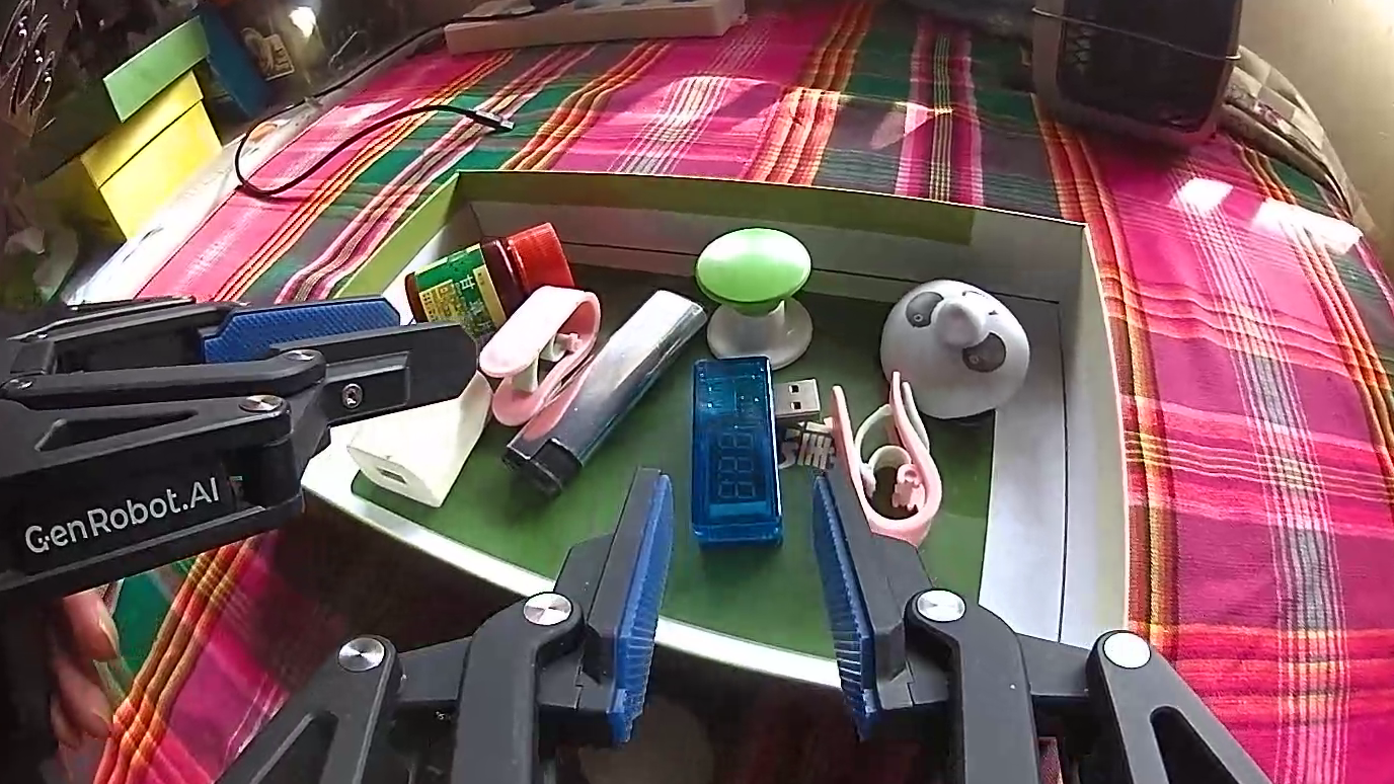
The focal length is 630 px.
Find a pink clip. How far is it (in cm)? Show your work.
Position in the image: (556, 323)
Edges: (492, 399), (589, 293)
Apparent size = √((589 − 492)² + (399 − 293)²) = 144 px
True size ≈ 4.6 cm
Depth = focal length × true size ÷ apparent size = 630 × 4.6 ÷ 144 = 20.1 cm
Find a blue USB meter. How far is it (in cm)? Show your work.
Position in the image: (737, 460)
Edges: (692, 452), (775, 449)
Apparent size = √((775 − 692)² + (452 − 449)²) = 83 px
True size ≈ 2.1 cm
Depth = focal length × true size ÷ apparent size = 630 × 2.1 ÷ 83 = 15.9 cm
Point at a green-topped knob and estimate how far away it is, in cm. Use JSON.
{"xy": [748, 272], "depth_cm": 17.9}
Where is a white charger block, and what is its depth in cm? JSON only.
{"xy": [415, 451], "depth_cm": 15.6}
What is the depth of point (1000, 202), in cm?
25.0
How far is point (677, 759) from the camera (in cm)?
10.4
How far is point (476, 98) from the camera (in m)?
0.383
